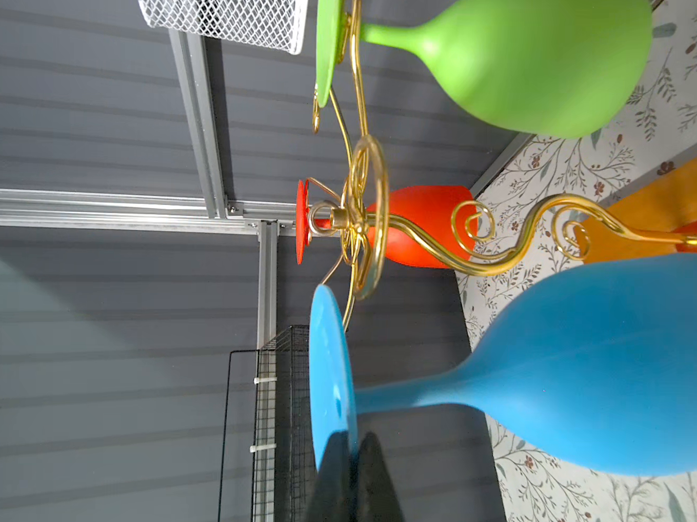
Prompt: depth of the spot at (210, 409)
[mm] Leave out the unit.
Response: 561

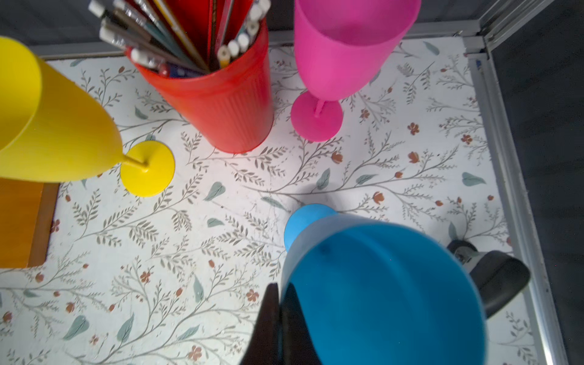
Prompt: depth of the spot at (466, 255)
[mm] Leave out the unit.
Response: 251

